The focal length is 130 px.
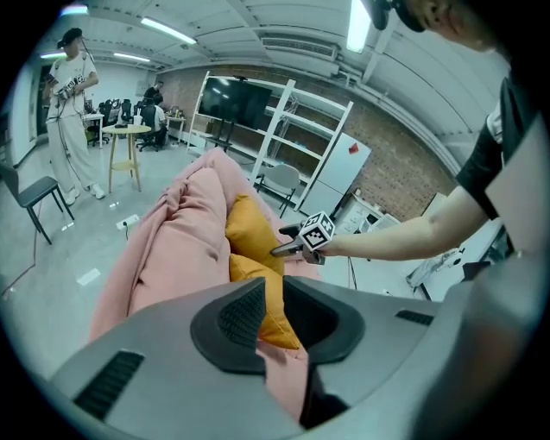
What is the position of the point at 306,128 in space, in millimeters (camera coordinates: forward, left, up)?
(2122, -595, 1720)

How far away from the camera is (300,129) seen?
219.7cm

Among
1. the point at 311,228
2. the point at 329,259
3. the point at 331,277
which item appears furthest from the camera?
the point at 329,259

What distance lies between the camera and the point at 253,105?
1.639 metres

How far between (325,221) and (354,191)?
254.6 centimetres

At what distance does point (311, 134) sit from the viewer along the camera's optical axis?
2172 mm

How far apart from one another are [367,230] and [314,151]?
170.6 centimetres

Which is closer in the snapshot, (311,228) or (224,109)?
(311,228)

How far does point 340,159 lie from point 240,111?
1.771m

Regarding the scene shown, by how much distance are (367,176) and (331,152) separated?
103.4 centimetres

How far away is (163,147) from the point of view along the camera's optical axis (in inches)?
91.01

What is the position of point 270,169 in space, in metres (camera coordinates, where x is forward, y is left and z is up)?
(1.467, 0.050, 0.595)

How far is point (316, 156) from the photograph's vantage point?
1.812m

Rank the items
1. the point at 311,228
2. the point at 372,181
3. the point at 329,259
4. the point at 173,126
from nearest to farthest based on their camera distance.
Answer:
the point at 311,228 → the point at 329,259 → the point at 372,181 → the point at 173,126

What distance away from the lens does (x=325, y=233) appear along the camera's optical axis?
1.068 feet

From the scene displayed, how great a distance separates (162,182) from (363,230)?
3.119 metres

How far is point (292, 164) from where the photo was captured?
2529 mm

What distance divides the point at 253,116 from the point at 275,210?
5.219ft

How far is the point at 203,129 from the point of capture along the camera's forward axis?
2.289 meters

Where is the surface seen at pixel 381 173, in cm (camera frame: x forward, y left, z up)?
(202.9, -205.0, 87.6)

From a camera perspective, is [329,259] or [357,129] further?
[357,129]

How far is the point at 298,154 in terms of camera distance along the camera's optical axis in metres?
2.421

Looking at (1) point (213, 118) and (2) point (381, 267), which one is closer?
(2) point (381, 267)
